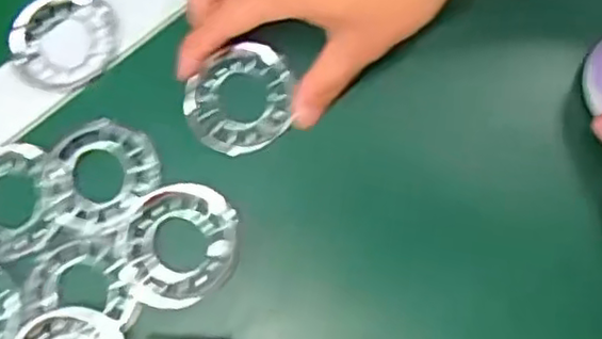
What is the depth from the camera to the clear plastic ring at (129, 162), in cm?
37.3
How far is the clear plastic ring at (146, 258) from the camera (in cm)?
36.5
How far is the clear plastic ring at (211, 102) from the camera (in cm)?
38.7
